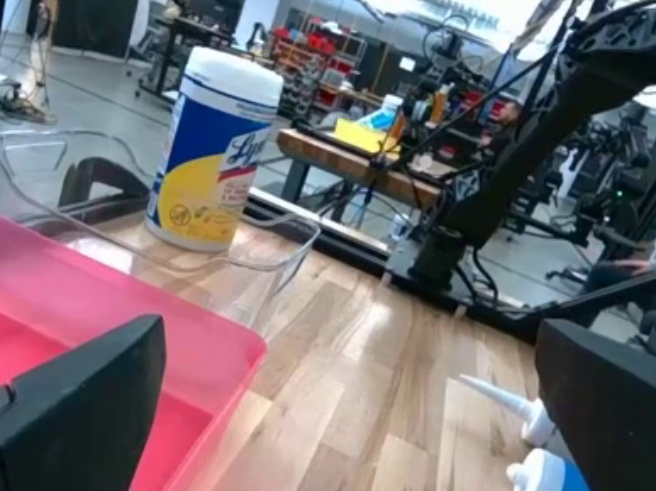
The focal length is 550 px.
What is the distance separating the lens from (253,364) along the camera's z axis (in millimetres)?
355

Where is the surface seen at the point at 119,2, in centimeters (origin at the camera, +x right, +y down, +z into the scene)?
(-184.4, -214.9, 480.1)

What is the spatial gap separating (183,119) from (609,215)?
3.267 metres

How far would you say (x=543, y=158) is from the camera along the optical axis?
0.638 m

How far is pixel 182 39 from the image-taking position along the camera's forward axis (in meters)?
5.137

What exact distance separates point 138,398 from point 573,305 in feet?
2.469

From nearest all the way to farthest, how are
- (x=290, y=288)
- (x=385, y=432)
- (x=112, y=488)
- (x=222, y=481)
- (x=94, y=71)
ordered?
1. (x=112, y=488)
2. (x=222, y=481)
3. (x=385, y=432)
4. (x=290, y=288)
5. (x=94, y=71)

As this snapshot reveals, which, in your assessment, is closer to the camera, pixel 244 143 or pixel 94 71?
pixel 244 143

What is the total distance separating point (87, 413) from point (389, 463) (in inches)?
14.66

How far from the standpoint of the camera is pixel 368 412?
1.528ft

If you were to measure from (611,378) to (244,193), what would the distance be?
1.991 feet

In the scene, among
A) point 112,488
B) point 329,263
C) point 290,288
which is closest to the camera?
point 112,488

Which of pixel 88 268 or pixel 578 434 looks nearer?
pixel 578 434

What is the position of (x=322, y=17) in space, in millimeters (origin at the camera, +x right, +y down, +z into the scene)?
(-50, -2126, 5132)

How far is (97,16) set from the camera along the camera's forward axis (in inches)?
185.49

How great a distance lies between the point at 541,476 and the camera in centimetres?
39.0

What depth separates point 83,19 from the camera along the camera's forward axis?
464.8 cm

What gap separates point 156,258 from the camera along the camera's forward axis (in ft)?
1.951

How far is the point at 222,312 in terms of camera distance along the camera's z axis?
0.539m

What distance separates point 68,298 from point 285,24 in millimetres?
5236

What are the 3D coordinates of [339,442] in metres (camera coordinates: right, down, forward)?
(0.009, 0.149, 0.411)

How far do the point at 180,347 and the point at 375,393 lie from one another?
0.200m

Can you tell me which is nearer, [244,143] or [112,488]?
[112,488]
